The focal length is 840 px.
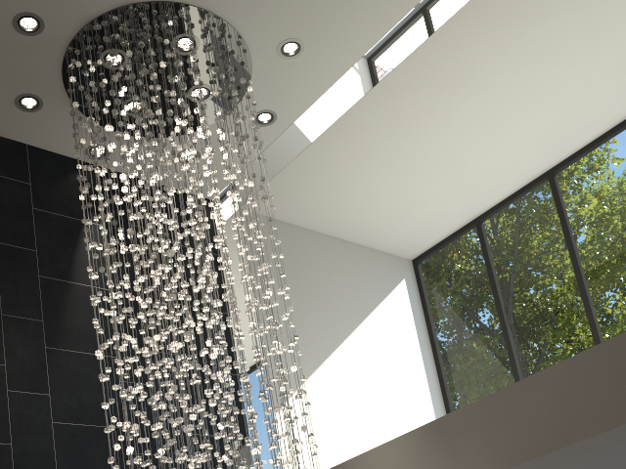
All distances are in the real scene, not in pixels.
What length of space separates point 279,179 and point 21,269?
2.47 metres

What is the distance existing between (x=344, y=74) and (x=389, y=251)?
280 centimetres

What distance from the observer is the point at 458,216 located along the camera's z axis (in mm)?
8732

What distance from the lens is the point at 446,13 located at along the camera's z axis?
6367 millimetres

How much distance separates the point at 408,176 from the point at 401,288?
1463 millimetres

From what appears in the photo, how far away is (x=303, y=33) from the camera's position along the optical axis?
6283 mm

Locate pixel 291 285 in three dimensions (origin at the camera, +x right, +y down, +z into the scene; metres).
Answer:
(-0.19, 0.47, 7.87)

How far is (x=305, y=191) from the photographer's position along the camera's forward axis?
25.9 ft

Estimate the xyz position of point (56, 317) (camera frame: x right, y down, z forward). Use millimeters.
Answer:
(-1828, 576, 6052)

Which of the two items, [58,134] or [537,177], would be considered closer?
[58,134]

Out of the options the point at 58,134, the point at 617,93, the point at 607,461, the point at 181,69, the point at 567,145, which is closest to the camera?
the point at 607,461

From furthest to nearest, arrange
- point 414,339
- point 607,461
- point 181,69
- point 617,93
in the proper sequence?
point 414,339, point 617,93, point 181,69, point 607,461

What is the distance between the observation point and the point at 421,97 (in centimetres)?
707

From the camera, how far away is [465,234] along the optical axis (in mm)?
8913

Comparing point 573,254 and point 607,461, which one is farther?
point 573,254

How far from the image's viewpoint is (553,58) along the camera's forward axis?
6.96 m

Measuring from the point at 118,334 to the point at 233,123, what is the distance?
6.32 feet

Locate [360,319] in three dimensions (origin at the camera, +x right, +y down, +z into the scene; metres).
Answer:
(0.46, 0.82, 8.29)

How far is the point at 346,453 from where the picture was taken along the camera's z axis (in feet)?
23.8

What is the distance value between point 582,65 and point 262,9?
264 cm

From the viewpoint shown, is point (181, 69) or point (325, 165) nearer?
point (181, 69)

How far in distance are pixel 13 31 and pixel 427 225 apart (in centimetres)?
440

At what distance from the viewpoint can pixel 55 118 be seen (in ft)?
21.4
